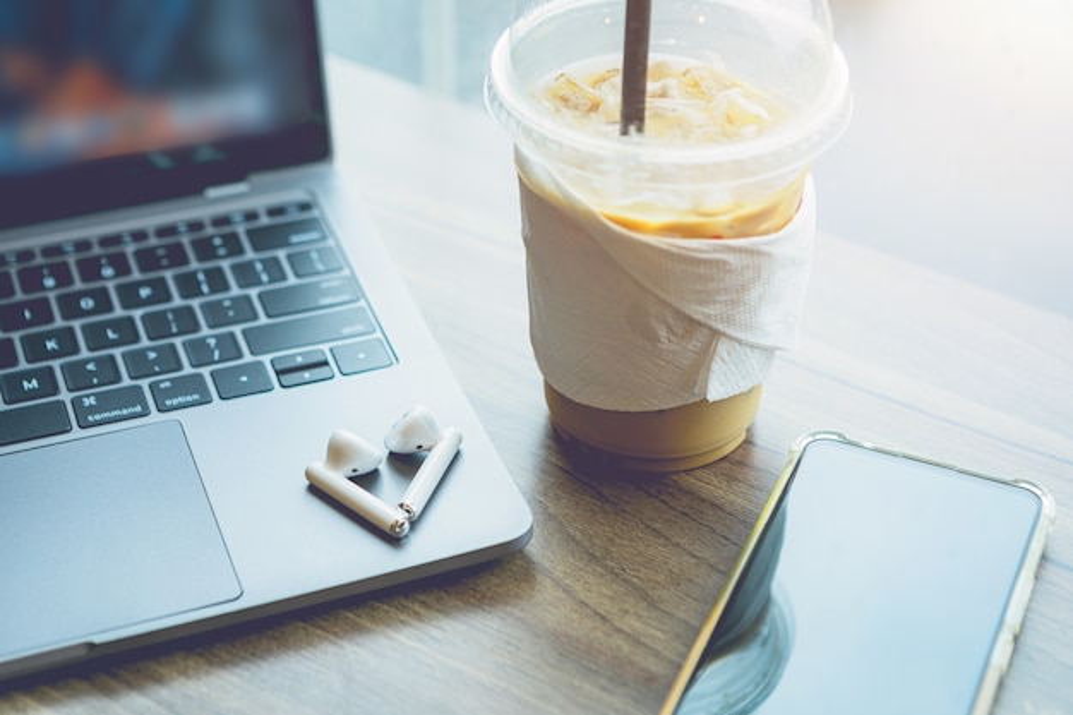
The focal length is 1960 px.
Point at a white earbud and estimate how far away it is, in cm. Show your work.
Location: (434, 462)
Opposite edges: (420, 515), (424, 405)
Apparent size = √((424 - 420)² + (515 - 405)²) = 110 px
Actual size ≈ 3.4 cm
Depth = focal length · actual size / apparent size = 1960 · 3.4 / 110 = 60.6 cm
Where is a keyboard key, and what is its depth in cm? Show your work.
Location: (309, 330)
Opposite edges: (245, 342), (371, 319)
Apparent size = √((371 - 245)² + (342 - 319)²) = 128 px
Actual size ≈ 4.2 cm
Depth = focal length · actual size / apparent size = 1960 · 4.2 / 128 = 64.3 cm
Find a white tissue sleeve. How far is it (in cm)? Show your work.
Location: (657, 306)
Opposite edges: (530, 295), (797, 316)
Apparent size = √((797 - 530)² + (316 - 295)²) = 268 px
Actual size ≈ 7.8 cm
Depth = focal length · actual size / apparent size = 1960 · 7.8 / 268 = 57.0 cm
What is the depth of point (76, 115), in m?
0.687
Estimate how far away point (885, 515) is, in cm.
59.3
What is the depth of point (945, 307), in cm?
68.4
